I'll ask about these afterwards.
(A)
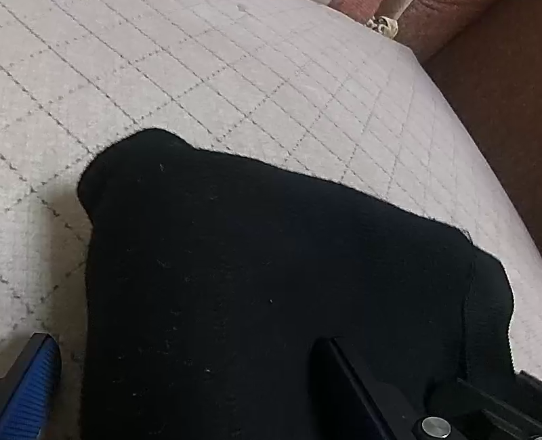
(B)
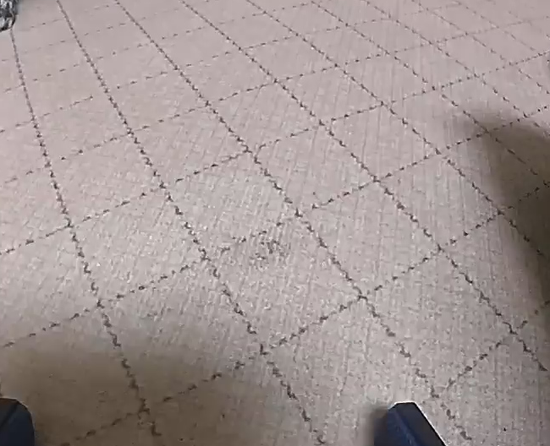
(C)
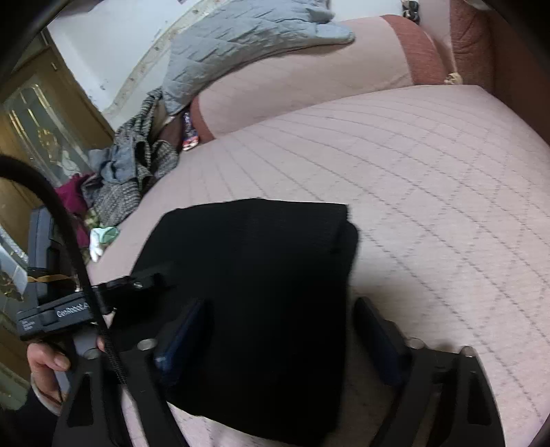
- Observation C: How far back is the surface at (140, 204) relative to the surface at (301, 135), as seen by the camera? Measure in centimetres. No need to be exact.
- 21 centimetres
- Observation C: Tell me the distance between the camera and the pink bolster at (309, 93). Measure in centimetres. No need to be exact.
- 42 centimetres
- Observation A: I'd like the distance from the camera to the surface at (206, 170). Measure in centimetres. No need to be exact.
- 13 centimetres
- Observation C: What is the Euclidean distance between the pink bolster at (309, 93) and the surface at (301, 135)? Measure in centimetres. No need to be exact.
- 23 centimetres
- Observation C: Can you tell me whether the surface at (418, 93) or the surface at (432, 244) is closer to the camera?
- the surface at (432, 244)
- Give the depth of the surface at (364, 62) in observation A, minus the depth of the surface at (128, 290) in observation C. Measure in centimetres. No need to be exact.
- 31 centimetres
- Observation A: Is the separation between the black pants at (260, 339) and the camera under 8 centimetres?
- no
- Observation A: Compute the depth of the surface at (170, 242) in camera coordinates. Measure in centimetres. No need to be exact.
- 10 centimetres
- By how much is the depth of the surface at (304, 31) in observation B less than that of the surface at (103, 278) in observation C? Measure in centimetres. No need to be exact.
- 6 centimetres
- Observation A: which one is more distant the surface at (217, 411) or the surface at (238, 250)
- the surface at (238, 250)
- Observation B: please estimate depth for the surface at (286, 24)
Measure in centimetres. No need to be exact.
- 27 centimetres
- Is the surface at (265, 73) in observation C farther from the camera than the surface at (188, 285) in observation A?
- yes
